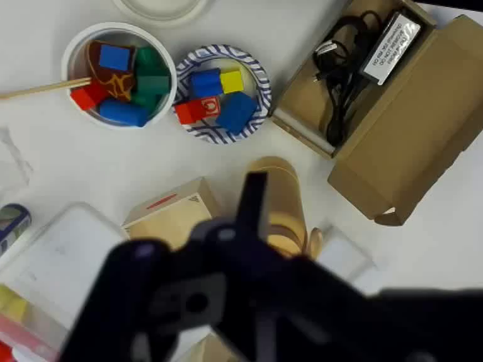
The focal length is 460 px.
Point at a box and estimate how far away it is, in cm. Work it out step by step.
Position in the image: (420, 115)
Edges: (334, 166), (451, 21)
Apparent size = √((451 - 334)² + (166 - 21)²) = 186 px
Actual size ≈ 28.2 cm
Depth = focal length · actual size / apparent size = 460 · 28.2 / 186 = 69.7 cm
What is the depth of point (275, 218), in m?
0.60
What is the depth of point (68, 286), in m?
0.79
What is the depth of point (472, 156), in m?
0.80
